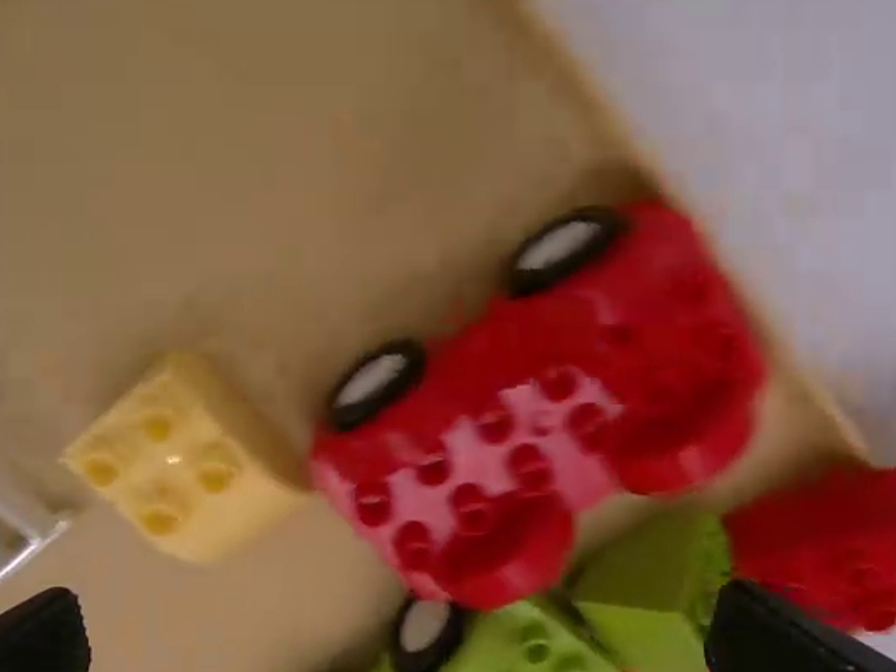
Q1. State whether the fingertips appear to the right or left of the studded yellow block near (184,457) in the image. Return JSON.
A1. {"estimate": "right"}

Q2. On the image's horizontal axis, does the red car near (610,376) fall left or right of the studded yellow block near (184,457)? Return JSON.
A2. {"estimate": "right"}

